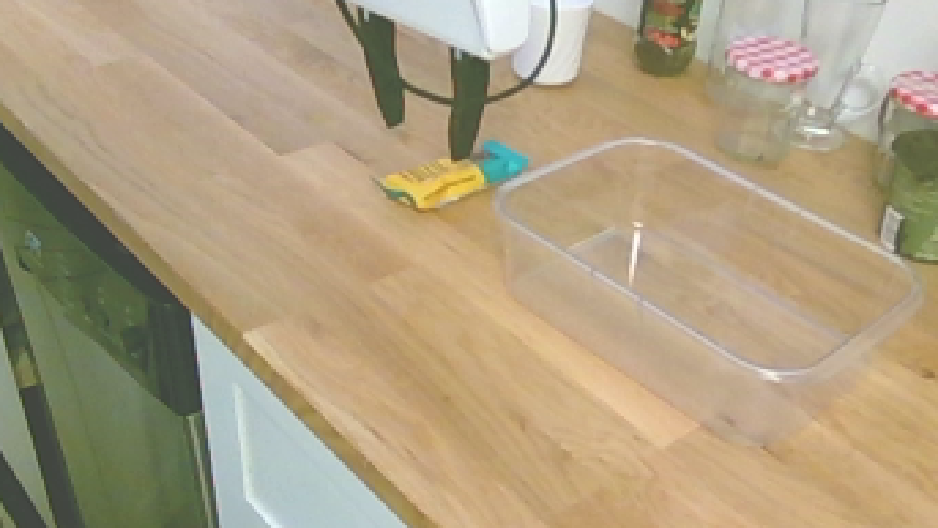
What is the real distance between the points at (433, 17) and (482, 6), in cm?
6.2
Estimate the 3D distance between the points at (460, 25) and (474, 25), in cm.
1.5
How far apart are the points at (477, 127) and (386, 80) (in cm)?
9.3
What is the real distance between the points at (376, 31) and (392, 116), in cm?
7.1
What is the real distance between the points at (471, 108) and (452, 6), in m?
0.084
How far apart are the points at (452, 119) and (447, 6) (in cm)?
8.9
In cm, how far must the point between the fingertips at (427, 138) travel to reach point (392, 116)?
4.1
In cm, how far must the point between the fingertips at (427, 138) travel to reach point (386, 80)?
5.5
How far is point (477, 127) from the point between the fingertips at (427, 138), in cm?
5.7
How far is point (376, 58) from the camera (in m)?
0.841
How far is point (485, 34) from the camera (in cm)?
71.7
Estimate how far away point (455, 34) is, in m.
0.743
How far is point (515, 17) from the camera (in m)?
0.724
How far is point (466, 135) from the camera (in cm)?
80.9
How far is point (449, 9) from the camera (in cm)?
73.7
